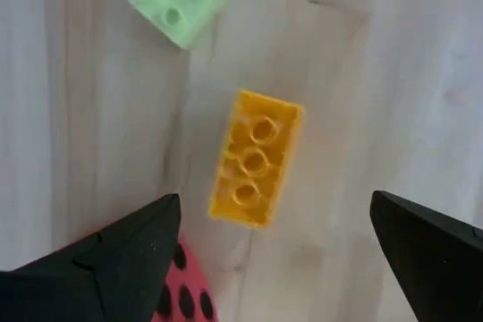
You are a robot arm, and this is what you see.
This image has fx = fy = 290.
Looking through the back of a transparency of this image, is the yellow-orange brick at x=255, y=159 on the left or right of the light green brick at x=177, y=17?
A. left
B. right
A
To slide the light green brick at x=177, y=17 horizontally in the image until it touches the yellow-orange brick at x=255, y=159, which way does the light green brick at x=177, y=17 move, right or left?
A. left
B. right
B
